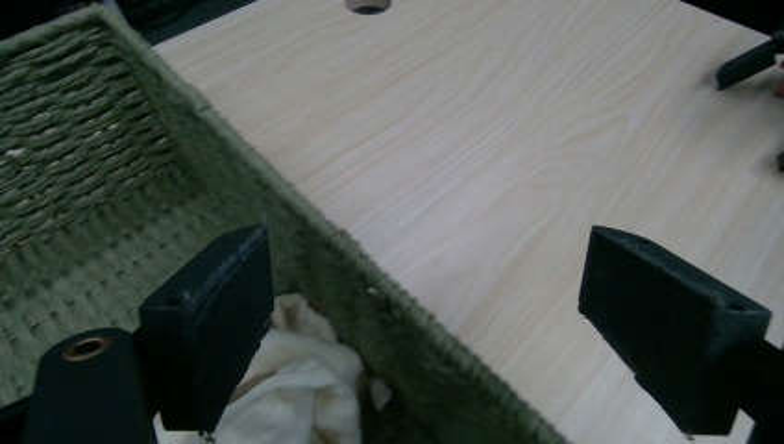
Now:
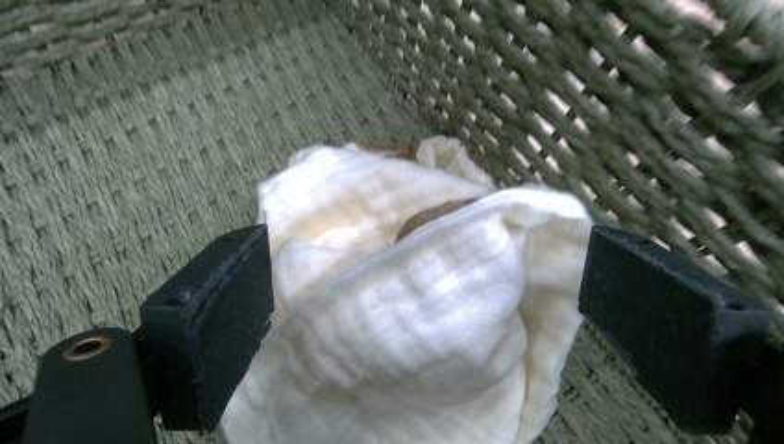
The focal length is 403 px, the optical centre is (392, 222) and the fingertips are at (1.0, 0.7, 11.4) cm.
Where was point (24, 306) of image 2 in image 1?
out of view
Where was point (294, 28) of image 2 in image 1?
[176, 207]
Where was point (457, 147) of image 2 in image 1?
[299, 300]
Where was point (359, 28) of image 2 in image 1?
[230, 198]
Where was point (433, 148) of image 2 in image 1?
[280, 307]
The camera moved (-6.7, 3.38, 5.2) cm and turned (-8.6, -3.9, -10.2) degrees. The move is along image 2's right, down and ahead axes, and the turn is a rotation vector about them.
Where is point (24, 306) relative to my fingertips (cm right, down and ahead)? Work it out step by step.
Same point in image 1: out of view, so can't triangulate
Depth ≈ 16.4 cm
Right of the camera = (x - centre x) · depth / focal length = (24 - 392) · 16.4 / 403 = -15.0 cm
Down from the camera = (y - centre y) · depth / focal length = (306 - 222) · 16.4 / 403 = 3.4 cm
From the fingertips = (right, down, depth) - fingertips = (-15.0, 3.4, 16.4) - (1.0, 0.7, 11.4) = (-16.0, 2.7, 5.0) cm
Between the fingers? no
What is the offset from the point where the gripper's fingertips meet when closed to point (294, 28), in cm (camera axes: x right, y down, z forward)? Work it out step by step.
Same point in image 1: (176, 207)
Lens distortion: small
Corrected for the turn = (176, 207) rotated by (8.6, 3.9, 10.2) degrees = (217, 112)
Parallax in y = 112 - 28 = 84 px
Pixels from centre = 112 - 222 = -110 px
Depth = (focal length · move down - pixels from centre · move ahead) / parallax = (403 · 3.38 - (-110) · 5.2) / 84 = (1362.14 - (-572)) / 84 = 1934.14 / 84 = 23.0 cm
Right of the camera = (x - centre x) · depth / focal length = (294 - 392) · 23.0 / 403 = -5.6 cm
Down from the camera = (y - centre y) · depth / focal length = (28 - 222) · 23.0 / 403 = -11.1 cm
From the fingertips = (right, down, depth) - fingertips = (-5.6, -11.1, 23.0) - (1.0, 0.7, 11.4) = (-6.6, -11.8, 11.6) cm
Between the fingers? no
